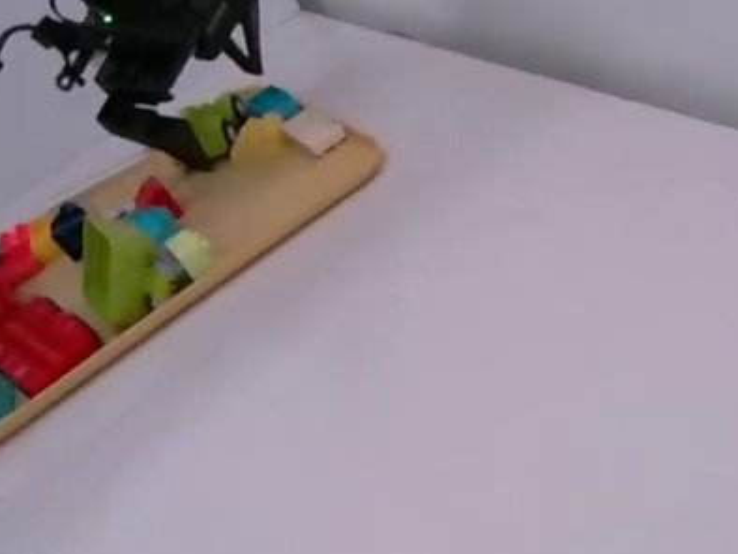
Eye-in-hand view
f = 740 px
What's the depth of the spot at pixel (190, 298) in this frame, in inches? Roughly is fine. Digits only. 21
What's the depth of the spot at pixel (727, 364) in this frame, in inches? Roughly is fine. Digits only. 13
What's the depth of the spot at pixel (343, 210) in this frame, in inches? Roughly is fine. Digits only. 22
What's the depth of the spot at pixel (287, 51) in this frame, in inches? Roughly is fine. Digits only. 33
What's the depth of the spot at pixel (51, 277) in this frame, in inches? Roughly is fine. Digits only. 25
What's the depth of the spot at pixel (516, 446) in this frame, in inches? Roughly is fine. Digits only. 13
